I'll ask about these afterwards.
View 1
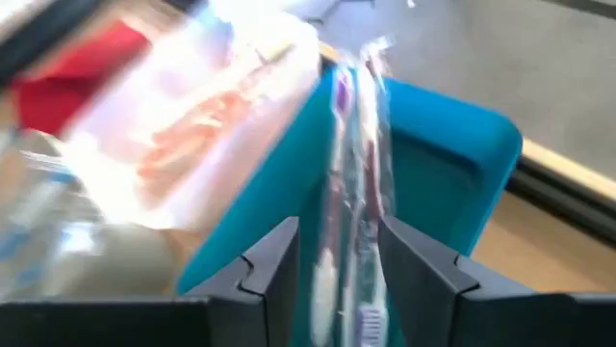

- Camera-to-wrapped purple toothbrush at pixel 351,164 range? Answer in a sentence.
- Its depth is about 19.9cm.
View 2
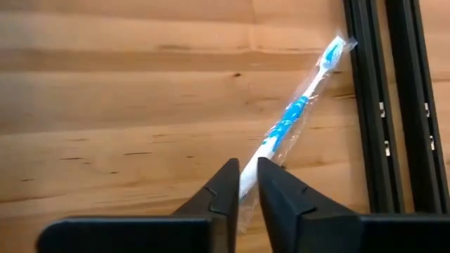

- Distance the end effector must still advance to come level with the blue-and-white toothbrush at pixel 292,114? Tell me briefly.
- Looks like 10.7cm.
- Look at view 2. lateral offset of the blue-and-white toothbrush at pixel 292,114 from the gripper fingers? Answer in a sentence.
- I'd say 4.8cm right.
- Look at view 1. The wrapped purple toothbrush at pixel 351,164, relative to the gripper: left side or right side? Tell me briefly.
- Right, no doubt.
